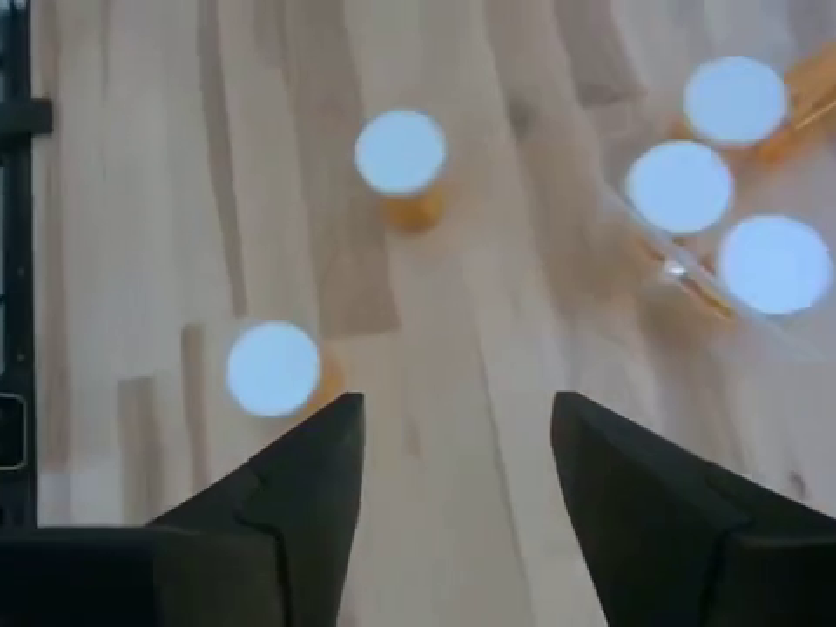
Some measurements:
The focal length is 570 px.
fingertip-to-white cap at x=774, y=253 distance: 208 mm
